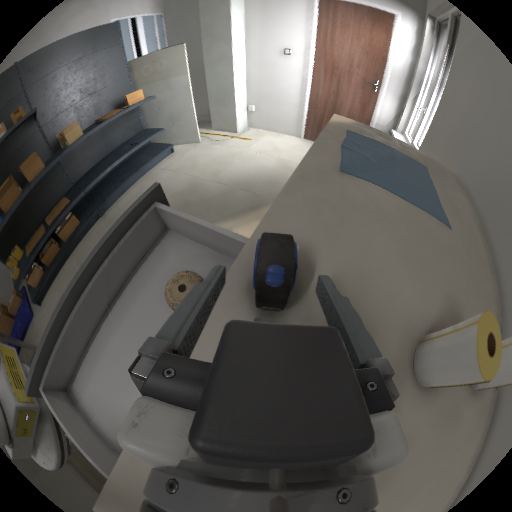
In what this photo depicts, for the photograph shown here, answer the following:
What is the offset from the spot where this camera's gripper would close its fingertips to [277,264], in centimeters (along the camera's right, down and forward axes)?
(0.4, -1.3, -0.8)

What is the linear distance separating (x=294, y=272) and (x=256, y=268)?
3.3 cm

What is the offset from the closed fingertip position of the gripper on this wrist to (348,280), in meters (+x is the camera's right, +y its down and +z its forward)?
(0.102, 0.010, 0.054)

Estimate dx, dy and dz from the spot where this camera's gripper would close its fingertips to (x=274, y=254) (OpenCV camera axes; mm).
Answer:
(2, -22, -4)

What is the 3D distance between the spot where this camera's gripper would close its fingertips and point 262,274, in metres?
0.012

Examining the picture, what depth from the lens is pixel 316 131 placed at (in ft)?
6.719

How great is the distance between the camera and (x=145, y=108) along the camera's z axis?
1.653m

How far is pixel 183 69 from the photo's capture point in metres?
1.289

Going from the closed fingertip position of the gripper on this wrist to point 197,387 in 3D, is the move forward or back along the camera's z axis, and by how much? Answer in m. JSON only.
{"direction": "back", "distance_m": 0.120}

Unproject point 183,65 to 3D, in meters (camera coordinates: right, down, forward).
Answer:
(-0.786, -2.065, 1.245)

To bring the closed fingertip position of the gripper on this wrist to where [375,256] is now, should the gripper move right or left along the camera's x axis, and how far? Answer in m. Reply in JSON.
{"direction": "right", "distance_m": 0.156}

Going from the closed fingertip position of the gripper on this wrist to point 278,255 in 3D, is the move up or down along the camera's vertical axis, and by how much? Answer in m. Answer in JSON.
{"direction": "up", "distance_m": 0.021}

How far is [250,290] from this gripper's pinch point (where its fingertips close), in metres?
0.057

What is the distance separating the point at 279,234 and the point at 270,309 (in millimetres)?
78

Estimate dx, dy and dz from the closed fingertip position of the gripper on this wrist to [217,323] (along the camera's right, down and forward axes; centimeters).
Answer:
(-5.5, 5.3, 3.0)

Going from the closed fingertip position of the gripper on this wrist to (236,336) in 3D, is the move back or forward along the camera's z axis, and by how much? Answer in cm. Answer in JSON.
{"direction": "back", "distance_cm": 12.5}

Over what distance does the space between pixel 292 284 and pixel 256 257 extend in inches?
1.54

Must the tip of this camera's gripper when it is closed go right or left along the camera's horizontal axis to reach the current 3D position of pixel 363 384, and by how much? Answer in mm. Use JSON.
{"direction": "right", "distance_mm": 22}

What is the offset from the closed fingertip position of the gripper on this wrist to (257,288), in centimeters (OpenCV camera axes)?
(-1.2, 0.8, -0.1)

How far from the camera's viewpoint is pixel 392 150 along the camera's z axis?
17.02 inches
